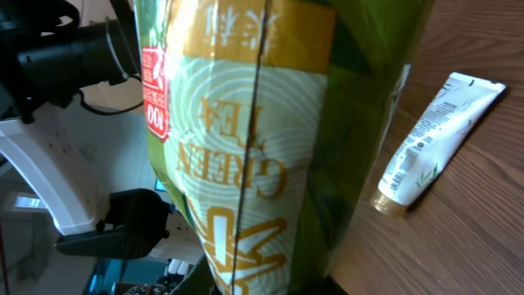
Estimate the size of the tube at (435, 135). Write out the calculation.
Physical size ≈ 21.2 cm
Edge pixels: (379, 210), (480, 78)
Size in the image = √((480 - 379)² + (210 - 78)²) = 166 px
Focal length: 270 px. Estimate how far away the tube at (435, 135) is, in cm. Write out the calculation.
Distance from the camera = focal length × physical size / size in the image = 270 × 21.2 / 166 = 34.5 cm
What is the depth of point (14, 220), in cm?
275.6
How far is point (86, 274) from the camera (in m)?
3.029
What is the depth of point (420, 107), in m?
0.417
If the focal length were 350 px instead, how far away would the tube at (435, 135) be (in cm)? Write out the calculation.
Distance from the camera = focal length × physical size / size in the image = 350 × 21.2 / 166 = 44.7 cm
